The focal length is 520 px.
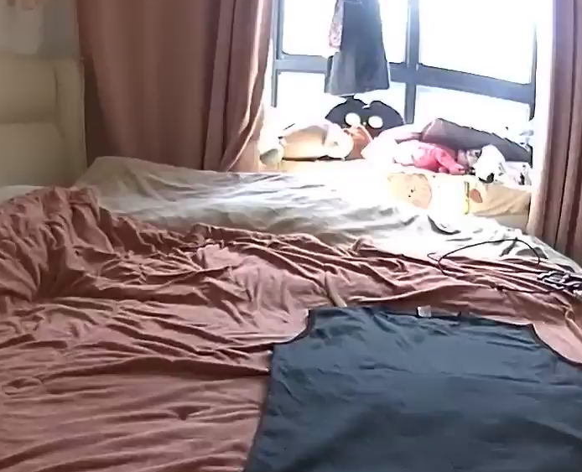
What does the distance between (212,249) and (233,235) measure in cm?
10.4

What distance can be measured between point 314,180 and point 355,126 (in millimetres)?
894

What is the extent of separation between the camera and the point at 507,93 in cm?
277.5

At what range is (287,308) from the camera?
91.8cm

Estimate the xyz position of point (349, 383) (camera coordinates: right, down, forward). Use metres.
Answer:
(0.071, 0.176, 0.599)

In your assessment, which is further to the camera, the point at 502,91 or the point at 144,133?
the point at 502,91

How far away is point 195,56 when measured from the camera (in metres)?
1.862

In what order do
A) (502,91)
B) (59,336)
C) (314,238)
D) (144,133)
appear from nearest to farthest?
(59,336), (314,238), (144,133), (502,91)

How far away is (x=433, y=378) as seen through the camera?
626mm

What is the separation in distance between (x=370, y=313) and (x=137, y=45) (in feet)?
4.964

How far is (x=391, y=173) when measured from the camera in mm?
2026

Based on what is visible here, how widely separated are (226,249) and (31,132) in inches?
35.90

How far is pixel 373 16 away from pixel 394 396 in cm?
196.4

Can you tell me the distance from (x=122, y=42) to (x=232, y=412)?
175.0 centimetres

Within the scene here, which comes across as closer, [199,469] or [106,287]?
[199,469]

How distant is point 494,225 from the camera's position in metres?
1.684

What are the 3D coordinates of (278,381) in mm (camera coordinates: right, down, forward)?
(-14, 172, 595)

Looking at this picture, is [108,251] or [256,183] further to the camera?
[256,183]

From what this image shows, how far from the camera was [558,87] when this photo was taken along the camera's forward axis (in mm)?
1770

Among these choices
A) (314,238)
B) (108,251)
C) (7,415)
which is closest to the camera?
(7,415)

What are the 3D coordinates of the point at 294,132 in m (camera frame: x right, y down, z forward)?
(0.017, -0.420, 2.039)

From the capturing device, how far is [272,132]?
2.000 metres

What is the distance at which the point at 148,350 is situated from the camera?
69.0cm
